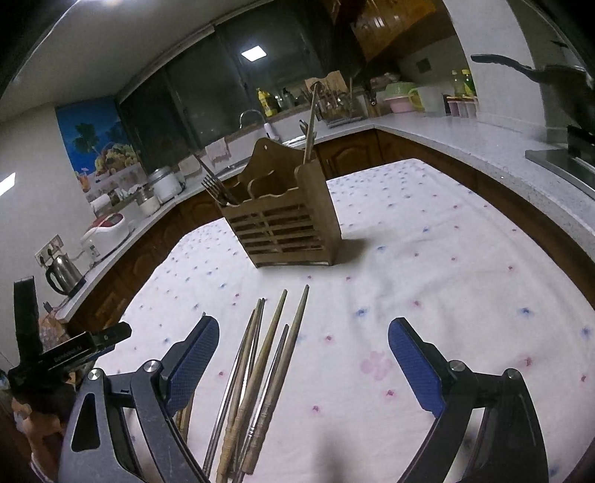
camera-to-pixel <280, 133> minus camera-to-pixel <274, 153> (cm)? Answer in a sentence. Pixel <280, 133> sits 131.7 centimeters further back.
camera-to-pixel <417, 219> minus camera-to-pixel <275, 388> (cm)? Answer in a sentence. Pixel <417, 219> sits 12.7 centimeters further back.
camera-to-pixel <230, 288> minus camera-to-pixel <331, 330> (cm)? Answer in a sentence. Pixel <230, 288> sits 12.8 centimeters further back.
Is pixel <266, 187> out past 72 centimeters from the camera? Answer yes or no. no
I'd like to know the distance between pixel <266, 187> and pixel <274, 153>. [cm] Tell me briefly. 5.4 centimeters or so.
